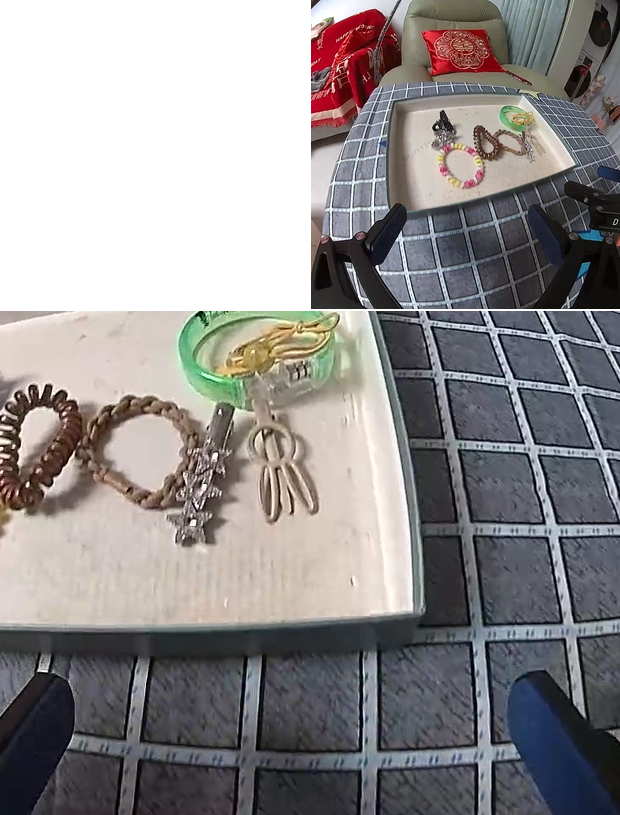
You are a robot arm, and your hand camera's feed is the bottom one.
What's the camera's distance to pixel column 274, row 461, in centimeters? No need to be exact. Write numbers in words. twenty centimetres
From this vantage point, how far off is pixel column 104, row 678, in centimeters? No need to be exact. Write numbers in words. seventeen centimetres
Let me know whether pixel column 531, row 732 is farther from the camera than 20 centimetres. no
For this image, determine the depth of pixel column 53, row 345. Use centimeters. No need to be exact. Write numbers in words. twenty-four centimetres
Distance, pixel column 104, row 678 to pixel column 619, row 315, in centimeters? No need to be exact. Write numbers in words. thirty-six centimetres
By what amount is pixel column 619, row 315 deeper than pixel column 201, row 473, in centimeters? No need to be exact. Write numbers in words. eight centimetres
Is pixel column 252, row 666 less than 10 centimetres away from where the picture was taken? no
